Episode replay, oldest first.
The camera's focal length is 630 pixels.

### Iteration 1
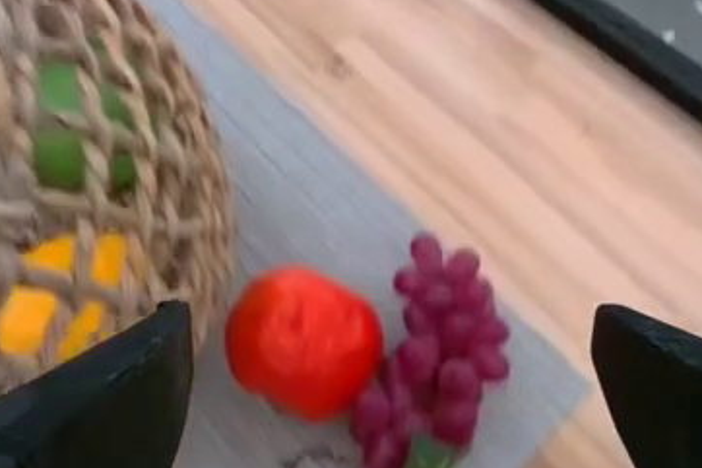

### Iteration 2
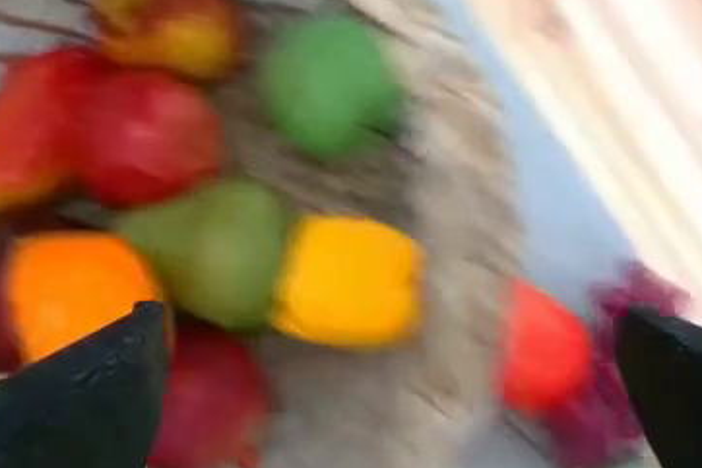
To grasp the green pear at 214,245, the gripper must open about 89 millimetres.
